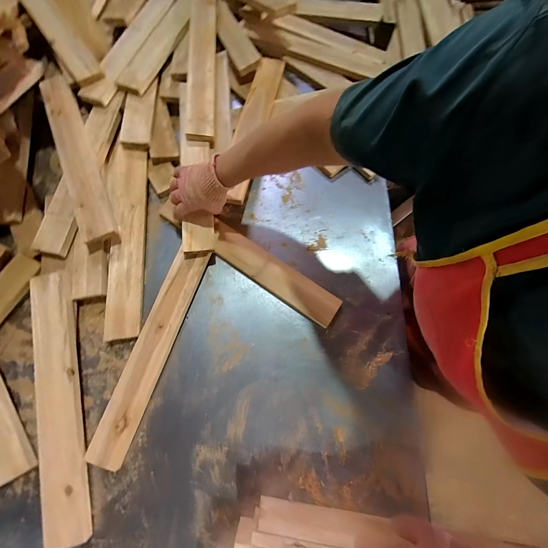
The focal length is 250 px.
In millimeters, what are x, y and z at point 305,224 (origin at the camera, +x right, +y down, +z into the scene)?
(79, -126, 650)

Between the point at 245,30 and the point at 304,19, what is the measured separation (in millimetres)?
204

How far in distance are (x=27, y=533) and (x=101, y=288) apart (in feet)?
1.510

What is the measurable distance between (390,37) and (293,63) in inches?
12.26

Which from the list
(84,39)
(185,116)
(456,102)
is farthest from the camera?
(84,39)

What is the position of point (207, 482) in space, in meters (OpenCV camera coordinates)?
(-0.124, 0.392, 0.479)

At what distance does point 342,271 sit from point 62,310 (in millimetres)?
618

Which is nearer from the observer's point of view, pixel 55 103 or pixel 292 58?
pixel 55 103

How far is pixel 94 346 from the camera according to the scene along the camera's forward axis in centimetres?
56.1

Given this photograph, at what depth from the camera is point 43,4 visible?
689 mm

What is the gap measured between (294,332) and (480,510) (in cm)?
129.5

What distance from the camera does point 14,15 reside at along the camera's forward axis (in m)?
0.692

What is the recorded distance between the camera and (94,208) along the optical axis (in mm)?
554

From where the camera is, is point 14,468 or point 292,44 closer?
point 14,468

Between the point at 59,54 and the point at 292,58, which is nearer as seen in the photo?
the point at 59,54

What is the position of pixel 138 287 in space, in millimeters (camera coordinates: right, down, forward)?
(-308, 31, 579)

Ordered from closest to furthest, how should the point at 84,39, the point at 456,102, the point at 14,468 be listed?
the point at 456,102 → the point at 14,468 → the point at 84,39

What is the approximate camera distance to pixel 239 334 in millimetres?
559

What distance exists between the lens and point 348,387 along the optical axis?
525 millimetres

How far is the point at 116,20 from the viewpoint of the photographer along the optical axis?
737 millimetres

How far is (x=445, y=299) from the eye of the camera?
0.257 m

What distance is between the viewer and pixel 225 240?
615 mm

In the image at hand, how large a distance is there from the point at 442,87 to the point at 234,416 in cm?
57.4
